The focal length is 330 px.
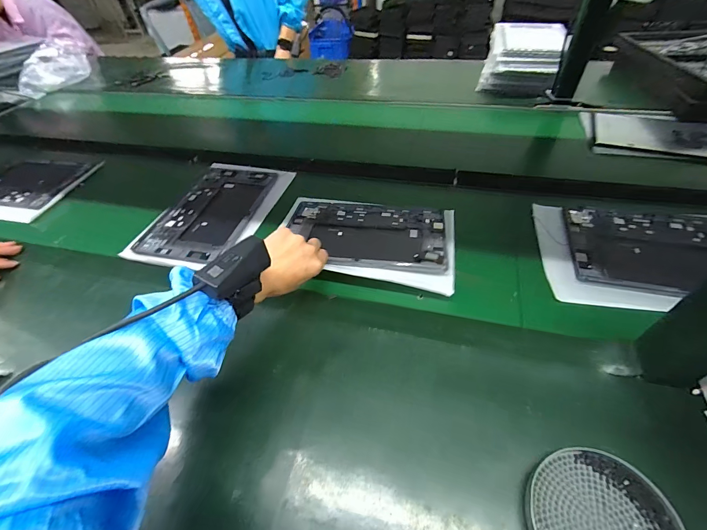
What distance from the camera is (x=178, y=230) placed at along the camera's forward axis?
0.597 m

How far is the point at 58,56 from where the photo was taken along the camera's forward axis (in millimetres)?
1287

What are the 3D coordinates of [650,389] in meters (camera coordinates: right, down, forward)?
(0.314, 0.132, 0.354)

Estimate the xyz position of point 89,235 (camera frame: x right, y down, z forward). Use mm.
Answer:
(-529, -60, 670)

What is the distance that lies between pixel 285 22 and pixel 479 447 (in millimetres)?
1581

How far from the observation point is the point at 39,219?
66.4 centimetres

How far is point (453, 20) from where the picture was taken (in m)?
2.125

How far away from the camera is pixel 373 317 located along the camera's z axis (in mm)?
439

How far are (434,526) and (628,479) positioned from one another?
6.99 inches

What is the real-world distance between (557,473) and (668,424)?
0.139m

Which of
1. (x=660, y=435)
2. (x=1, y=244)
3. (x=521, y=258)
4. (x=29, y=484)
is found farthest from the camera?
(x=1, y=244)

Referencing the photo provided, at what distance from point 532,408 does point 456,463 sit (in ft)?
0.338

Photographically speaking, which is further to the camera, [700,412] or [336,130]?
[336,130]

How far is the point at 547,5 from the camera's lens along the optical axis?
2.119 m

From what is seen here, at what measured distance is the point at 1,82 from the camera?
1.312 metres

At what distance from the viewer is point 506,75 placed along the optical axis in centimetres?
85.6

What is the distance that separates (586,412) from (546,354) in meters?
0.067

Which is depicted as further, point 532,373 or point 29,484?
point 532,373

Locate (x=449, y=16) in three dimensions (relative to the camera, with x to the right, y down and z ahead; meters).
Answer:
(0.608, -1.582, 2.125)

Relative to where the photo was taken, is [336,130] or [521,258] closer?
[521,258]

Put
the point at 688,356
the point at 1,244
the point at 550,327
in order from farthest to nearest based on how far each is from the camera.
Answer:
the point at 1,244, the point at 550,327, the point at 688,356

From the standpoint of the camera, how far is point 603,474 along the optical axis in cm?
30.5

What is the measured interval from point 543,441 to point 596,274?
0.251 metres
